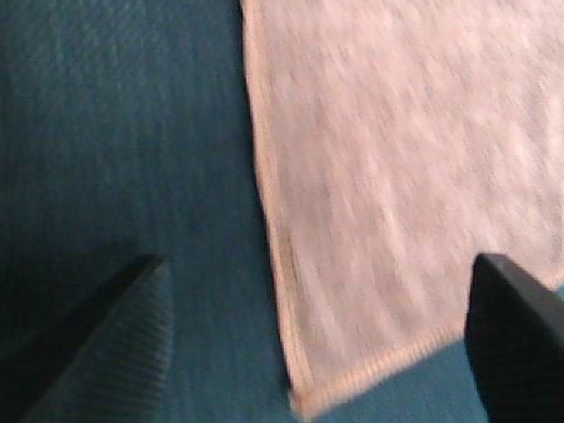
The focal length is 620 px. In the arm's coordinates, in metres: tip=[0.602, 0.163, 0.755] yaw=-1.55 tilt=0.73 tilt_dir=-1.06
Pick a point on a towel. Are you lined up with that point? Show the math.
Towel: at (460, 103)
Going straight down, the gripper lands at: (220, 260)
Offset right in the picture: about 0.098 m
Offset up in the picture: about 0.040 m
Picture right, in the arm's axes = (cos(yaw), sin(yaw)) = (cos(-1.55), sin(-1.55)) = (0.021, -1.000)
Picture up, in the arm's axes = (-sin(yaw), cos(yaw)) = (1.000, 0.021)
Move = offset right * picture right + offset up * picture up = 0.098 * (0.021, -1.000) + 0.040 * (1.000, 0.021) = (0.042, -0.097) m
Target = tip + move = (0.602, 0.163) + (0.042, -0.097) = (0.644, 0.066) m
Distance to move = sqrt(0.042^2 + (-0.097)^2) = 0.106 m
Lined up (within 0.02 m)? 0.106 >= 0.02, so no
